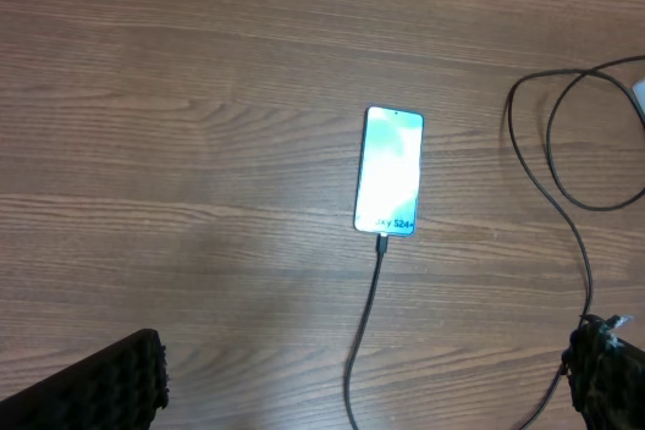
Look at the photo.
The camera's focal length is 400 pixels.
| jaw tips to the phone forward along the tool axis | 38.7 centimetres |
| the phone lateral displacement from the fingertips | 4.0 centimetres to the right |
